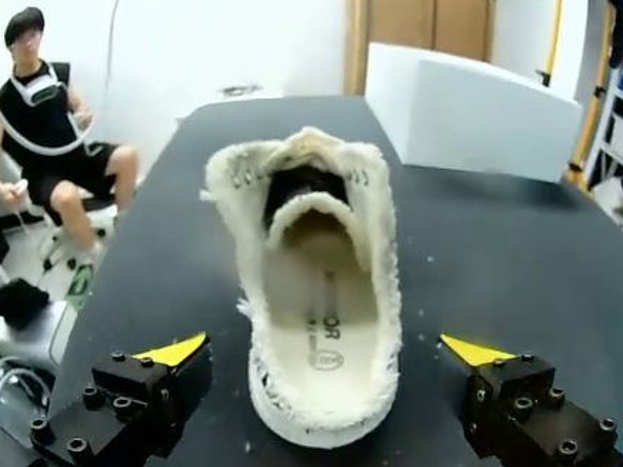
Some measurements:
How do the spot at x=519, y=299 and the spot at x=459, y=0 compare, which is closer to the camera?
spot at x=519, y=299

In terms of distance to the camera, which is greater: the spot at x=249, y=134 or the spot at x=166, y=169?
spot at x=249, y=134

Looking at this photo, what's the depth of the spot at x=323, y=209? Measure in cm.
15.6

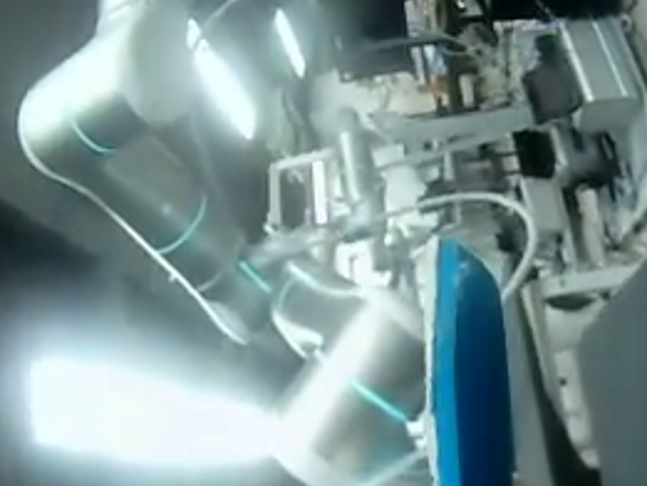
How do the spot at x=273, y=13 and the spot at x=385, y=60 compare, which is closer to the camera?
spot at x=385, y=60

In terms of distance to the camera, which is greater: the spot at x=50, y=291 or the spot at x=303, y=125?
spot at x=303, y=125

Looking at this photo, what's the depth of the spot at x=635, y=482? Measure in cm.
42.7

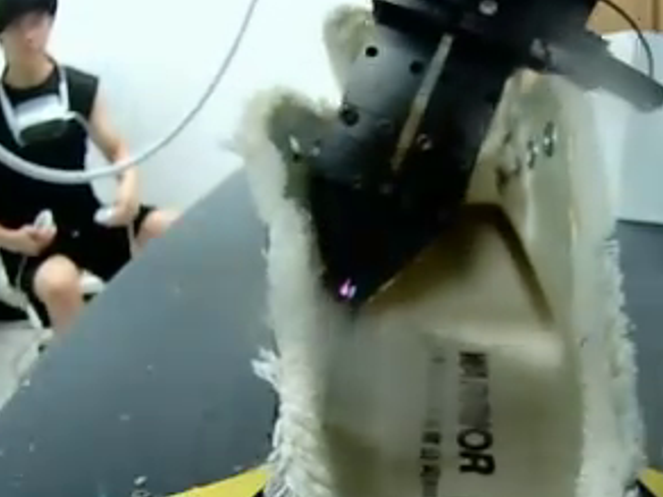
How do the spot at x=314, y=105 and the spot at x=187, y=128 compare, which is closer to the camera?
spot at x=314, y=105

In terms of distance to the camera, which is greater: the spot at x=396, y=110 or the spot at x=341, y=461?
spot at x=396, y=110

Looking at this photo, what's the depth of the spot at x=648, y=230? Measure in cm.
28.9

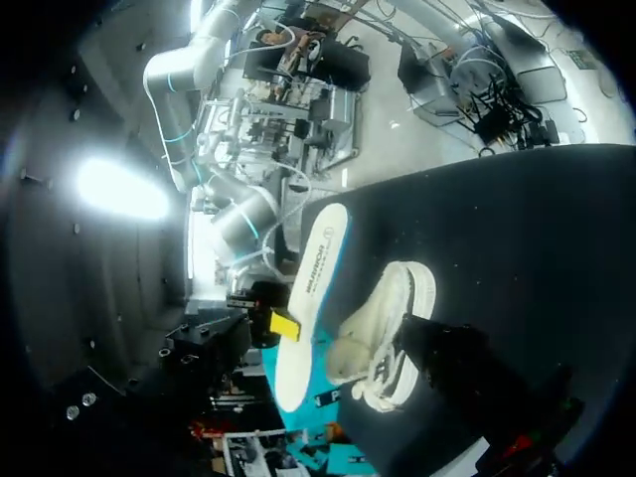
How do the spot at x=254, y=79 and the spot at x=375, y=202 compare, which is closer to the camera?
spot at x=375, y=202

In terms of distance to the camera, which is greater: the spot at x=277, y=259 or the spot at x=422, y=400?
spot at x=277, y=259

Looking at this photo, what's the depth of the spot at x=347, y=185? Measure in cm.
197.4

